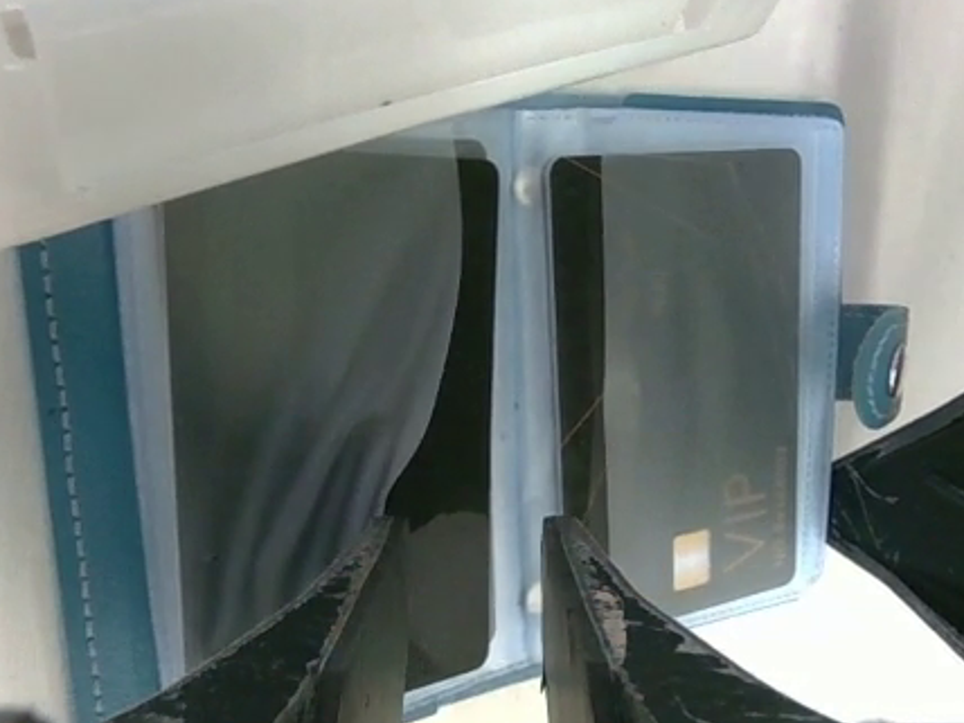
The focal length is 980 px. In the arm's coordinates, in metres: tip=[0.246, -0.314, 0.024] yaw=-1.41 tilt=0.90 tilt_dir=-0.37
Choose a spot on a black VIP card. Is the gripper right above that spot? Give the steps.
Black VIP card: at (670, 224)
Where the gripper would land: (439, 526)
Gap right in the image ~ 0.043 m
Gap up in the image ~ 0.049 m
Image right, in the arm's axes = (cos(yaw), sin(yaw)) = (cos(-1.41), sin(-1.41)) = (0.160, -0.987)
Image up, in the arm's axes = (-sin(yaw), cos(yaw)) = (0.987, 0.160)
Move = gap right * image right + gap up * image up = 0.043 * (0.160, -0.987) + 0.049 * (0.987, 0.160) = (0.055, -0.035) m
New position = tip + move = (0.246, -0.314) + (0.055, -0.035) = (0.301, -0.349) m
Length of the move = sqrt(0.055**2 + (-0.035)**2) = 0.065 m
Lined up (within 0.02 m)? 0.065 >= 0.02, so no
